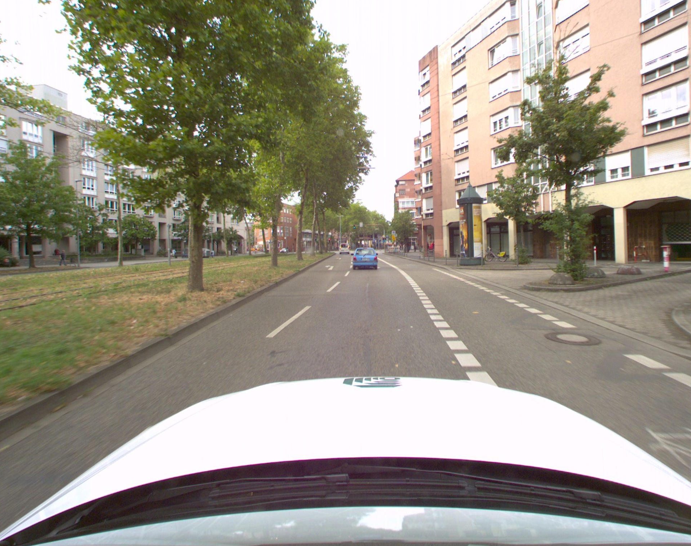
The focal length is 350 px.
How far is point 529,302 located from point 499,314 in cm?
188

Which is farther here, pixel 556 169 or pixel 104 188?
pixel 104 188

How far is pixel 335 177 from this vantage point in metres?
33.8

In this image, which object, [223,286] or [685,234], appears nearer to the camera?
[223,286]

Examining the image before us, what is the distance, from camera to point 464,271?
19099 millimetres

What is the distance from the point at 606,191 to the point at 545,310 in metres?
16.4

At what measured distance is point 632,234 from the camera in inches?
794

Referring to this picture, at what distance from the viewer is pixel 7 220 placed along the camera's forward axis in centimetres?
3350

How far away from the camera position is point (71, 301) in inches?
379

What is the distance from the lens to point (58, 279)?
17710 mm

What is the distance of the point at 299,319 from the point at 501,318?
4.17m

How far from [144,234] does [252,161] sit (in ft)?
168

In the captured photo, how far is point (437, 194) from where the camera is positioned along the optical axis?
111 feet

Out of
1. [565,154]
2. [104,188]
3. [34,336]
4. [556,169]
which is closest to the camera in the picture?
[34,336]

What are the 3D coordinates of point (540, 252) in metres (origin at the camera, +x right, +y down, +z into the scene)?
(15.32, -1.59, 26.37)

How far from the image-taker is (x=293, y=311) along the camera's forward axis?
8.30 meters

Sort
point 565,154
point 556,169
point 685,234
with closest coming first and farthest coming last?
point 565,154 → point 556,169 → point 685,234

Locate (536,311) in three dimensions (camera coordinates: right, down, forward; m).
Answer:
(4.35, 0.84, 7.74)

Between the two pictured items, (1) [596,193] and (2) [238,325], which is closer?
(2) [238,325]

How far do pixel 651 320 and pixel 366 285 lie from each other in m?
8.53

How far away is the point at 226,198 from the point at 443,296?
6913mm

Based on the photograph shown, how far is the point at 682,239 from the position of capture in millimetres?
20722

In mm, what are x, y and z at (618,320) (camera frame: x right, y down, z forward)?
(5323, 915, 6566)
